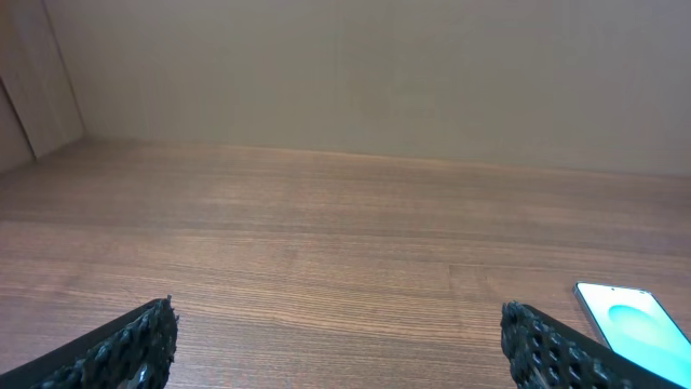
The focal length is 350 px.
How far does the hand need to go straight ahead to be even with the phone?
15.4 centimetres.

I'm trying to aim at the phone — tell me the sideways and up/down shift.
Right: 25.5 centimetres / down: 16.6 centimetres.

